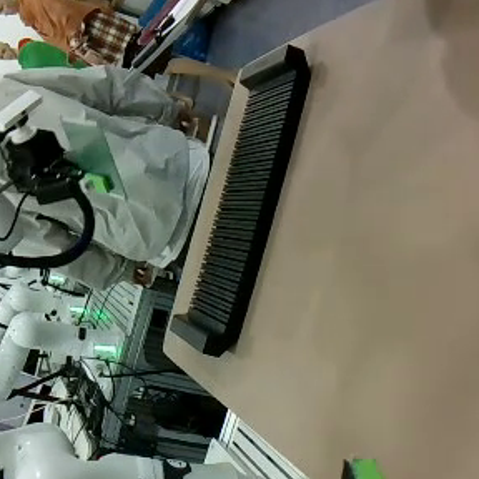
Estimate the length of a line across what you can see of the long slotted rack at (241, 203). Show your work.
Physical span ≈ 47.7 cm
Edges: (199, 351), (286, 47)
Apparent span = √((286 − 199)² + (351 − 47)²) = 316 px
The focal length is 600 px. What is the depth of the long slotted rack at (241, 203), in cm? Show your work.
Depth = focal length × physical span ÷ apparent span = 600 × 47.7 ÷ 316 = 90.6 cm
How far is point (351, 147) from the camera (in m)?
0.693
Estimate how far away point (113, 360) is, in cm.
212.9
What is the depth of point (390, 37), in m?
0.652
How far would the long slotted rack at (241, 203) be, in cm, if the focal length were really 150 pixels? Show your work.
Depth = focal length × physical span ÷ apparent span = 150 × 47.7 ÷ 316 = 22.6 cm
